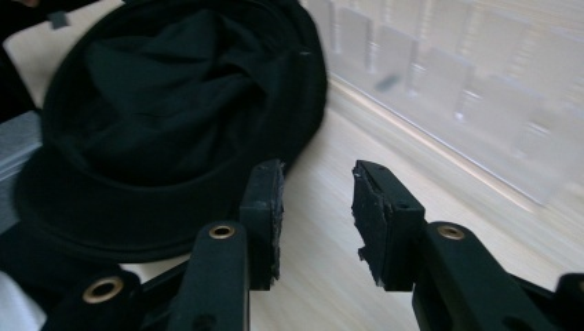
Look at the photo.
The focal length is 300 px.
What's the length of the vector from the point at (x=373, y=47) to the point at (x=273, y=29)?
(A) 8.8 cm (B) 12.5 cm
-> (A)
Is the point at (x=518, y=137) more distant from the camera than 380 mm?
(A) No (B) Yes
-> (A)
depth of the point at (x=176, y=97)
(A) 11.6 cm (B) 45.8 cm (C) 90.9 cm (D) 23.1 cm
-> (D)
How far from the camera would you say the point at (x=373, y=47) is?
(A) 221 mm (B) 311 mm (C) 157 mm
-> (A)
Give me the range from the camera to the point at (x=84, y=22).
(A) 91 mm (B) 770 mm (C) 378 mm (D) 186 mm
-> (C)
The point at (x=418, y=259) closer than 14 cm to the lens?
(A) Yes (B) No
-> (A)
